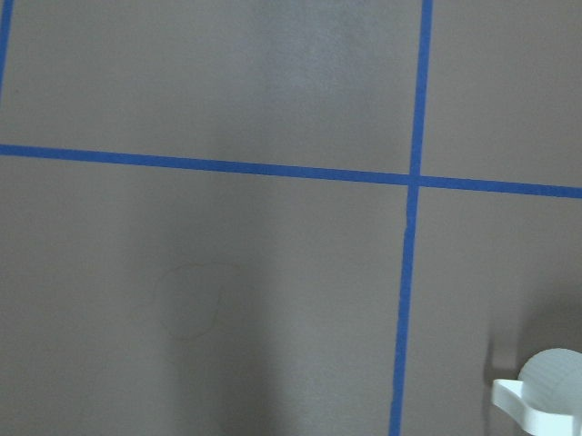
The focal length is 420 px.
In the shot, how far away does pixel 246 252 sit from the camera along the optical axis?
38.6 centimetres

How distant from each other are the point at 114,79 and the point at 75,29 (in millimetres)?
63

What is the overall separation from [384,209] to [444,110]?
4.24 inches

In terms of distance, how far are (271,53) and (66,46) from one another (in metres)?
0.195

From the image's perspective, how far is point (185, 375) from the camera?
0.382 meters

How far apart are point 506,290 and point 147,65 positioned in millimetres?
391

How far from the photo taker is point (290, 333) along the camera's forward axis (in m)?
0.382

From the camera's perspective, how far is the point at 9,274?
38.9 centimetres

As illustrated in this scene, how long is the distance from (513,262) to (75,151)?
416 millimetres

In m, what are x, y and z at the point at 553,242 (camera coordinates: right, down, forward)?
(0.237, 0.023, 0.382)

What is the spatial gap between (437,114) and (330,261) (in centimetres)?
16.8

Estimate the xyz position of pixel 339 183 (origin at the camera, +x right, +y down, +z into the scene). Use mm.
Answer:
(44, -31, 387)

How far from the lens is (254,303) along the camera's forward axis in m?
0.384

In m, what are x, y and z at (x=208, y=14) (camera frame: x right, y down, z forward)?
(-0.079, -0.192, 0.397)

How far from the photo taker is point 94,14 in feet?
1.310

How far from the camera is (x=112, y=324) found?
1.264 ft

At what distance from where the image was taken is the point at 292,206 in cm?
38.7

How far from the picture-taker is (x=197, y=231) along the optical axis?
38.8 cm
